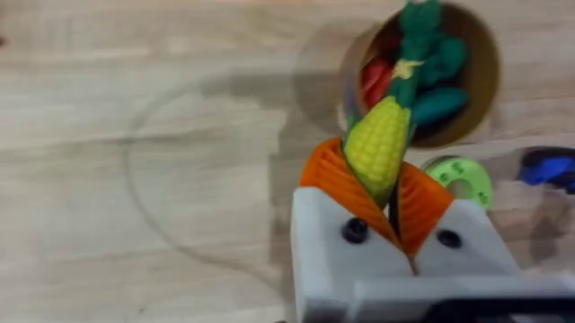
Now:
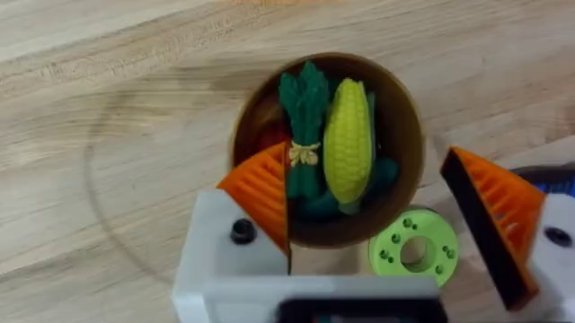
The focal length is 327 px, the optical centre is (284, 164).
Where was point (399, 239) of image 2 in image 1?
[447, 178]
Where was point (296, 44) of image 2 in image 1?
hidden
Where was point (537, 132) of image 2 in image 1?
out of view
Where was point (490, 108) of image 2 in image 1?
[540, 92]
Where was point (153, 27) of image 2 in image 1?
out of view
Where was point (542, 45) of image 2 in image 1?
out of view
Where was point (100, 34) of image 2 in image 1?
out of view
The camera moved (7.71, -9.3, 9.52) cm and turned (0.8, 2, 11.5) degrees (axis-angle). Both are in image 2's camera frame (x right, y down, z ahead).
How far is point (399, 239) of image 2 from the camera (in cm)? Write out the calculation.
Match in image 1: (447, 178)
Lens distortion: small
Corrected for the turn = (447, 178) rotated by (-0.8, -2, -11.5) degrees = (433, 151)
Parallax in y = 151 − 239 = -88 px
Pixels from centre = 151 − 164 = -13 px
Depth = (focal length × move down − pixels from centre × move ahead) ÷ parallax = (327 × (-9.3) − (-13) × 9.52) ÷ (-88) = (-3041.1 − (-123.76)) ÷ (-88) = -2917.34 ÷ (-88) = 33.2 cm
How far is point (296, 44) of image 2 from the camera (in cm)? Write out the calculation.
Match in image 1: hidden, so can't triangulate
Estimated depth ≈ 34.0 cm
